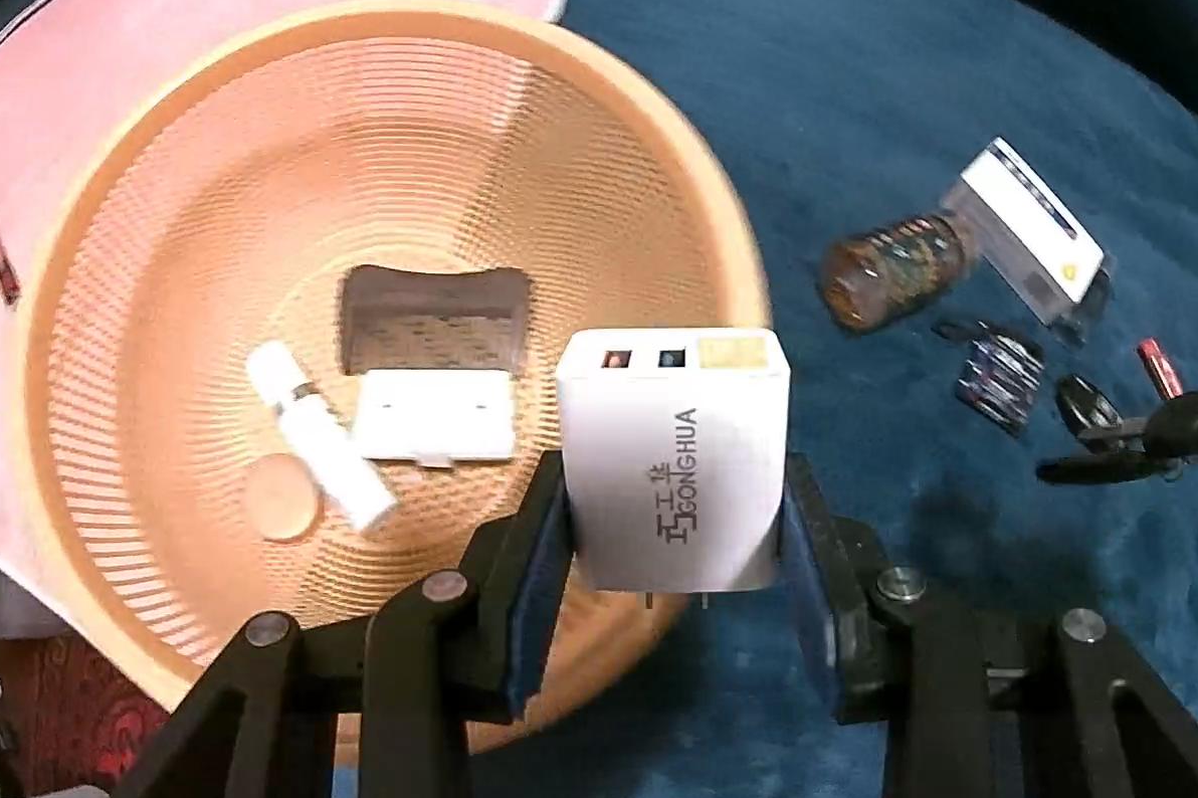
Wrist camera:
Planning a pinch grasp: is the white plastic charger block at column 675, row 469 narrower than the 0.02m finger gap? Return a boolean.
False
Which is at a greater distance from the camera, the round peach slatted basket at column 183, row 208 or the white plastic charger block at column 675, row 469?
The round peach slatted basket.
